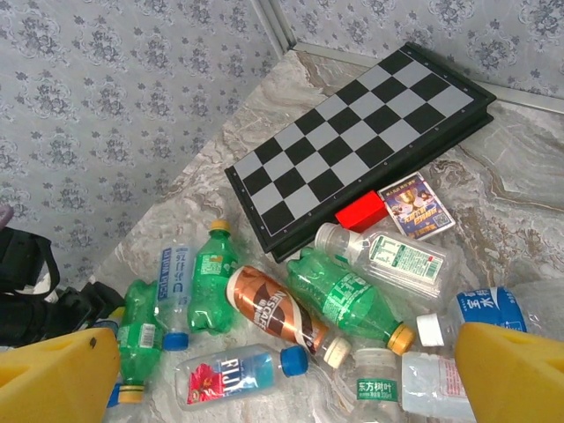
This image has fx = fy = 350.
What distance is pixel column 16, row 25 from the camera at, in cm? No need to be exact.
46 cm.
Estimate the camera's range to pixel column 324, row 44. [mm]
699 mm.
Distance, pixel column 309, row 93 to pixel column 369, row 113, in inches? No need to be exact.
7 in.
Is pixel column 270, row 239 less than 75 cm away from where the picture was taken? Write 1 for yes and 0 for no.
1
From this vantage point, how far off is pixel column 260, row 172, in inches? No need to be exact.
21 in.
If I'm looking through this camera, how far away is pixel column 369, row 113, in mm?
500 mm.
